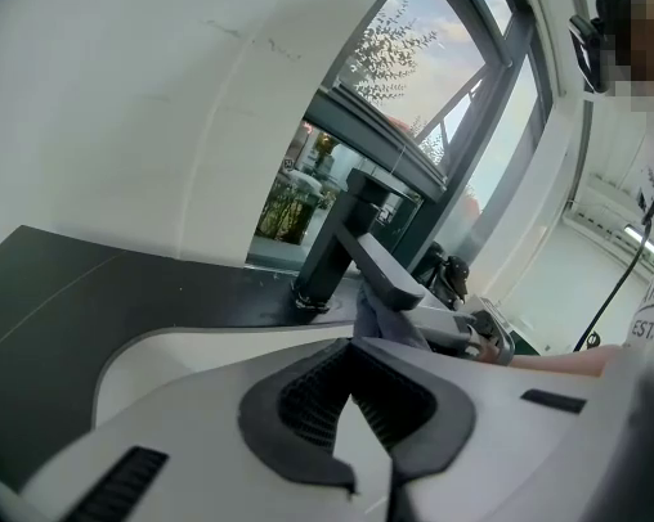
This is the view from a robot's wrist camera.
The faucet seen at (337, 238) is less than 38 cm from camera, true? Yes.
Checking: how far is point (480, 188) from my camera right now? About 105.0 cm.
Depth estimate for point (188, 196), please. About 20.9 cm.
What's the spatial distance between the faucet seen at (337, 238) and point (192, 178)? About 18.9 cm.
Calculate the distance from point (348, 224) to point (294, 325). About 13.3 cm.
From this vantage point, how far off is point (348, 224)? About 20.7 cm.
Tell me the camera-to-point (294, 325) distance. About 22.5 cm.
